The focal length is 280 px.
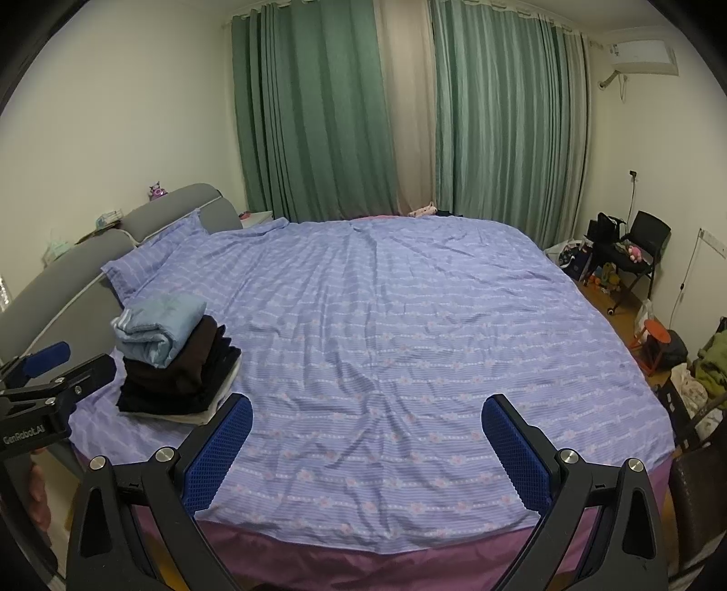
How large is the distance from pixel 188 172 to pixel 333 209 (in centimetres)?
132.9

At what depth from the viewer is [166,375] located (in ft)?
1.49

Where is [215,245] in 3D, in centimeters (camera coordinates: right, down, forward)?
(-69.7, -30.5, 112.3)

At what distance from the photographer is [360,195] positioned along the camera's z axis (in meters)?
2.33

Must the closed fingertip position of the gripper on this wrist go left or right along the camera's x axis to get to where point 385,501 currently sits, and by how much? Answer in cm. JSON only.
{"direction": "right", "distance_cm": 3.0}

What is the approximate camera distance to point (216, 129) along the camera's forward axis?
70.66 inches

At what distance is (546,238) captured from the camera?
92.11 inches

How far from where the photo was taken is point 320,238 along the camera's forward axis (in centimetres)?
141.5

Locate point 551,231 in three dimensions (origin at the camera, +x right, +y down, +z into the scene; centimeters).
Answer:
(186.9, -81.4, 231.3)

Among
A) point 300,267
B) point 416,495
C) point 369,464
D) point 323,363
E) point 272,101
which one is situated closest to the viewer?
point 416,495

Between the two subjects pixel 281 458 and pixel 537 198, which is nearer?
pixel 281 458

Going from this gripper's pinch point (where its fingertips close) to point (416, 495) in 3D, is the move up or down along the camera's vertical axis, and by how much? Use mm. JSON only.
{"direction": "down", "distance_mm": 284}

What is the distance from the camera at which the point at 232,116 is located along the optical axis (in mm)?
1929

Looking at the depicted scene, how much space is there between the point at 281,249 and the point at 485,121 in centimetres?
196.3

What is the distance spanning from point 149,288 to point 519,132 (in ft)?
9.22

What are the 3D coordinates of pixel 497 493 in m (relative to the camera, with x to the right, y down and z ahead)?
(0.236, 0.330, 0.388)

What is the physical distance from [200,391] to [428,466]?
1.602 ft

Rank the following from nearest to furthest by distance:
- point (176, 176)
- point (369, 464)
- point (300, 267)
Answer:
point (369, 464) < point (300, 267) < point (176, 176)

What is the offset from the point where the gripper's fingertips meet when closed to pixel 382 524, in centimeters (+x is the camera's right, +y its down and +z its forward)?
(2.4, 32.0, 24.1)

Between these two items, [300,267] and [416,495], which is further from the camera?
[300,267]

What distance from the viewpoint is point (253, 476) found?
441 millimetres

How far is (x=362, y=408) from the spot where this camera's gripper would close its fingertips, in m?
0.47

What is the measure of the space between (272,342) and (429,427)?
481 mm

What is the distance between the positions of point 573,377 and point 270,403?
2.503ft

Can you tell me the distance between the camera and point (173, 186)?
145.1 cm

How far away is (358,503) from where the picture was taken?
40.6cm

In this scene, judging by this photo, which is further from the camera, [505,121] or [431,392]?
[505,121]
